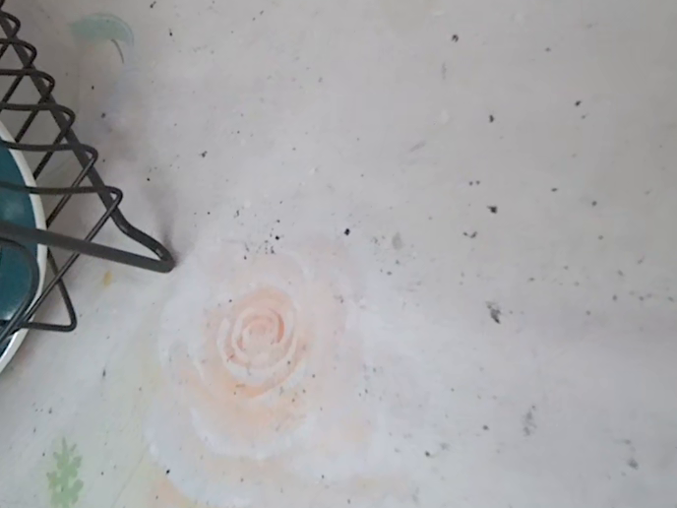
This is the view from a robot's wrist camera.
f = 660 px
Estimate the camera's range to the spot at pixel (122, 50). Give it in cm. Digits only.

31.6

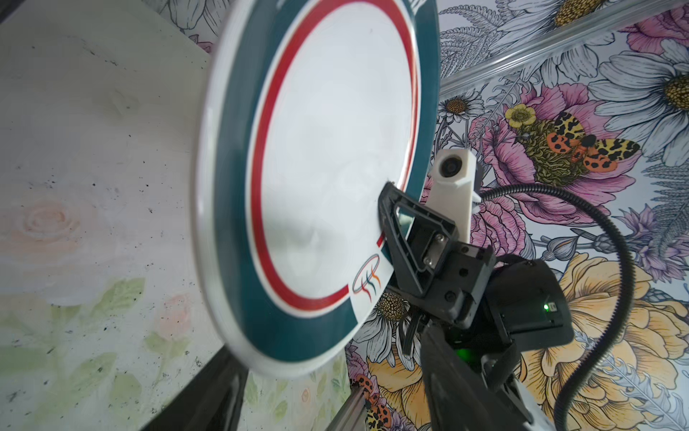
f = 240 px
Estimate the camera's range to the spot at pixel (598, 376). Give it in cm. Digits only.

50.1

